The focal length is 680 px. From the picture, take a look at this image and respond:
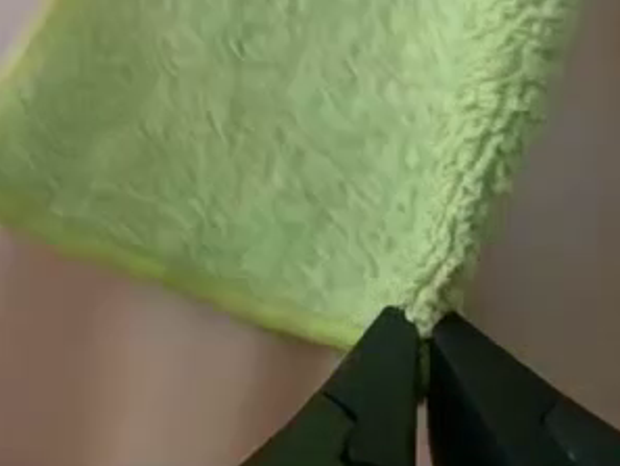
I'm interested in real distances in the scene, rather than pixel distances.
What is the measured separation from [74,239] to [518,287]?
0.104m

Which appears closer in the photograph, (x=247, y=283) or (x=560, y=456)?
(x=560, y=456)

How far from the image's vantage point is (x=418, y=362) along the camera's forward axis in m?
0.084

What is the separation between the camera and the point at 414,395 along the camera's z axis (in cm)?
7.4

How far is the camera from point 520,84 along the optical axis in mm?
125

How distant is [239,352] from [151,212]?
0.126 ft

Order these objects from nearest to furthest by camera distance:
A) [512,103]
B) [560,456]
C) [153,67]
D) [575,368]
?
[560,456], [512,103], [575,368], [153,67]

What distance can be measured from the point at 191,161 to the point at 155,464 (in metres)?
0.069

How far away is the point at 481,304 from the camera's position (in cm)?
15.1

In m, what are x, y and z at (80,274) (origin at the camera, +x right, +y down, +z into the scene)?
(-0.054, 0.010, 0.165)

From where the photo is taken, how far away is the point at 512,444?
0.205ft

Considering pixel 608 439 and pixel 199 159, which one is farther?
pixel 199 159

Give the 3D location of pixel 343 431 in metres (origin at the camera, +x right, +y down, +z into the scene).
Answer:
(0.003, 0.019, 0.065)

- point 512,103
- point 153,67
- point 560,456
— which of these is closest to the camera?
point 560,456

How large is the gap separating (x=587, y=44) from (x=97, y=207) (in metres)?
0.123

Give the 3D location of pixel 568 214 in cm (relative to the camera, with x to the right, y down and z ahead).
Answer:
(6.0, -0.4, 15.1)

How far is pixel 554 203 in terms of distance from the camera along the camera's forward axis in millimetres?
152

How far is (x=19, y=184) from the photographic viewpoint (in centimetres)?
16.6

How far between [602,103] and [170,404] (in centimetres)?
12.2

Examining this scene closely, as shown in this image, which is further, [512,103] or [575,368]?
[575,368]

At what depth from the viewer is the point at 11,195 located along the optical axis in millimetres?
166

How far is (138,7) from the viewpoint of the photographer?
0.169 m
